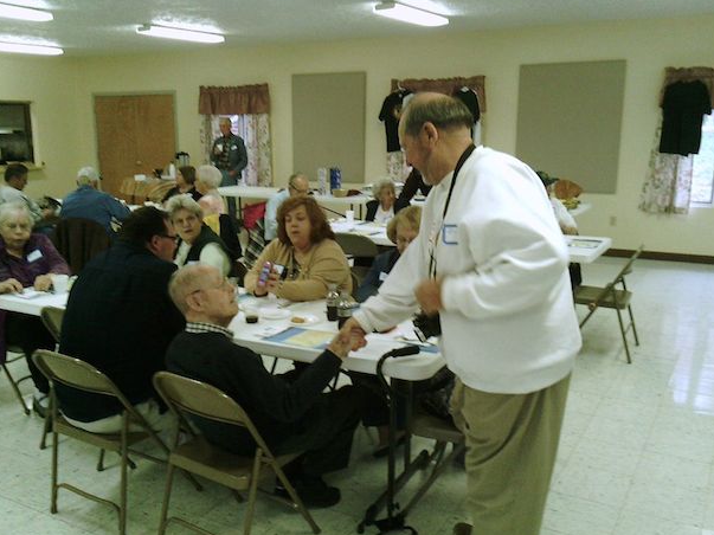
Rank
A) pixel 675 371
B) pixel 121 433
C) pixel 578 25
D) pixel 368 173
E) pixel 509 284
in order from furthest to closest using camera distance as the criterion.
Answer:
pixel 368 173 → pixel 578 25 → pixel 675 371 → pixel 121 433 → pixel 509 284

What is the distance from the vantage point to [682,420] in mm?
3283

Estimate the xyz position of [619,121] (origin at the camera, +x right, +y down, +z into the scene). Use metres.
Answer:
(3.09, -1.72, 7.42)

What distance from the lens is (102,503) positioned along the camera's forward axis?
2493 mm

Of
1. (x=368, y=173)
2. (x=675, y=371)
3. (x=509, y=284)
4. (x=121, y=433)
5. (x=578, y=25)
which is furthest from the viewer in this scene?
(x=368, y=173)

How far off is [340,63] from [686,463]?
24.4 feet

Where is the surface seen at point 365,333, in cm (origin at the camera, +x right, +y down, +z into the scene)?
(3, 23, 220)

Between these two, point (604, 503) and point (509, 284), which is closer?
point (509, 284)

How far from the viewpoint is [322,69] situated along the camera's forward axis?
9.17m

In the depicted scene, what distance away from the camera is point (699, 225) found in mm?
7325

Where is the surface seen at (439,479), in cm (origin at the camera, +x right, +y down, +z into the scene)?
(35, 90, 269)

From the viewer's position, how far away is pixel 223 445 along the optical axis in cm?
221

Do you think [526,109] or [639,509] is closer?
[639,509]

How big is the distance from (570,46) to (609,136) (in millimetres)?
1177

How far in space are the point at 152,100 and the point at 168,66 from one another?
661 millimetres

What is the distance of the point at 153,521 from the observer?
2.45m

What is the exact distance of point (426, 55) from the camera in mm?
8482

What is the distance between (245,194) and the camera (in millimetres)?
7965

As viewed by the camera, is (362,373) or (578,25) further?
(578,25)

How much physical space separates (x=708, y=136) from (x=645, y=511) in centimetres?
609

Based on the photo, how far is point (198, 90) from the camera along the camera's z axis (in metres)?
10.3

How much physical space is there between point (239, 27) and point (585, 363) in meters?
6.00

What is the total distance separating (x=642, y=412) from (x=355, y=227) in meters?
2.87
